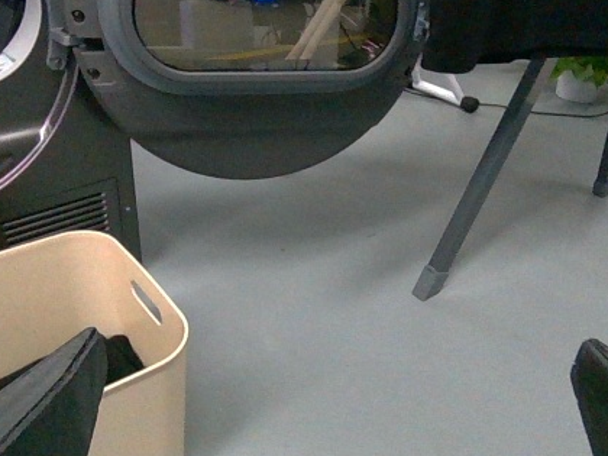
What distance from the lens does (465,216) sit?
98.1 centimetres

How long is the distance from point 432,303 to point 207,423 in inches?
18.73

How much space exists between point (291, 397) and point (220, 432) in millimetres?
118

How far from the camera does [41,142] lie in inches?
29.63

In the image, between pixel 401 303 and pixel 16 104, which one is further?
pixel 401 303

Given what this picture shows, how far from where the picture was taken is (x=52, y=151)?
768 mm

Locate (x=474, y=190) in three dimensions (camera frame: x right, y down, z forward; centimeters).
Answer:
(27.8, -6.1, 96.0)

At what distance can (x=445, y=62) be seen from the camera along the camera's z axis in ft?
2.567

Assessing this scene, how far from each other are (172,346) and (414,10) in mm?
566

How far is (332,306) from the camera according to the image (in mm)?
1008

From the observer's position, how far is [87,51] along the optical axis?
72.0cm

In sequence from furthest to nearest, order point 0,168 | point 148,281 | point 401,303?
point 401,303
point 0,168
point 148,281

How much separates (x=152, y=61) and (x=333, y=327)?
0.501m

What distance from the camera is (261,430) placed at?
74.2cm

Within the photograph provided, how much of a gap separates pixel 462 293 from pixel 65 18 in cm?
79.1

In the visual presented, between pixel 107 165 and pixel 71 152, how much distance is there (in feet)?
0.182

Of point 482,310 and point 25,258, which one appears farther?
point 482,310

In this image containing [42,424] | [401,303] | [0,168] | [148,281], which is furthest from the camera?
[401,303]

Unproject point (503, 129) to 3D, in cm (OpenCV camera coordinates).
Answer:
(31.3, -15.5, 92.7)

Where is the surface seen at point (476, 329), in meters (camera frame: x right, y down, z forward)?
(0.291, 0.171, 0.981)

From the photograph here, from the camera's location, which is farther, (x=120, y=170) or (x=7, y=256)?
(x=120, y=170)

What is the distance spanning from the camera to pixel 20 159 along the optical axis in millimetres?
751

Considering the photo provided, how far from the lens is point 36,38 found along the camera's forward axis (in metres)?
0.710
